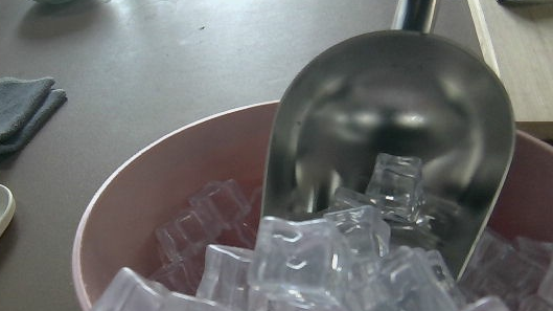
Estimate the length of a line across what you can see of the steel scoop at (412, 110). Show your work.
Actual size: about 9.4 cm
Opposite edges: (299, 74), (513, 143)
Apparent size = sqrt((513 - 299)^2 + (143 - 74)^2) = 225 px
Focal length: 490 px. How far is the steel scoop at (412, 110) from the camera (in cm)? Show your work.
Distance = focal length * actual size / apparent size = 490 * 9.4 / 225 = 20.5 cm
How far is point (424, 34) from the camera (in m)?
0.207
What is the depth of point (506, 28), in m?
0.395
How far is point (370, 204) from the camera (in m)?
0.214
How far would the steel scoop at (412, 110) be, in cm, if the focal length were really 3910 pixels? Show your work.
Distance = focal length * actual size / apparent size = 3910 * 9.4 / 225 = 163.4 cm
